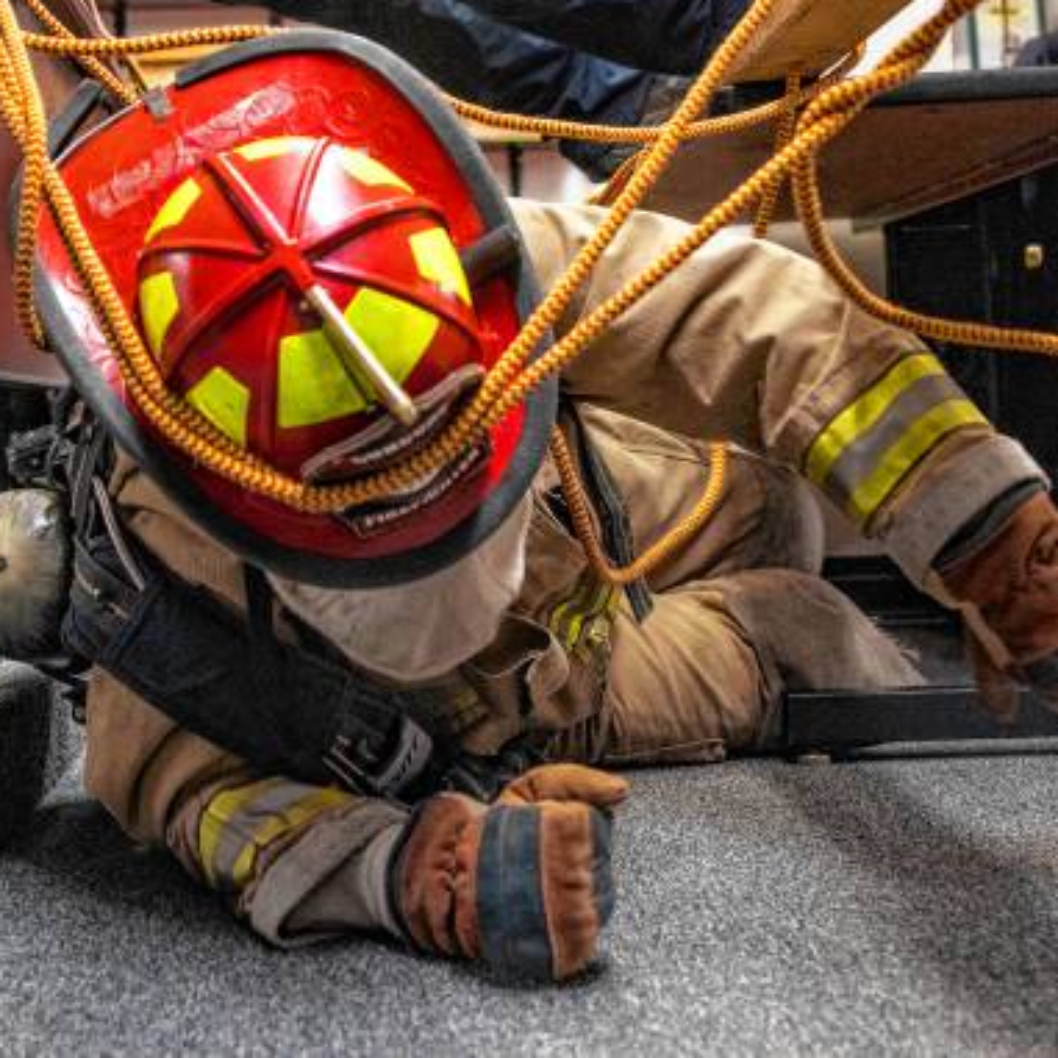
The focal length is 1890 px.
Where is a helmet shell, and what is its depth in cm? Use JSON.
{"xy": [320, 143], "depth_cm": 109.5}
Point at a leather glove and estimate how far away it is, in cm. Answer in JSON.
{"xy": [512, 873], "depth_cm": 119.4}
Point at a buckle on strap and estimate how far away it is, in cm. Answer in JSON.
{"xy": [381, 759], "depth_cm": 138.2}
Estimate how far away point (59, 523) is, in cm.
149.7
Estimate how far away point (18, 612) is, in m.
1.460
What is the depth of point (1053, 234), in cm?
197.2
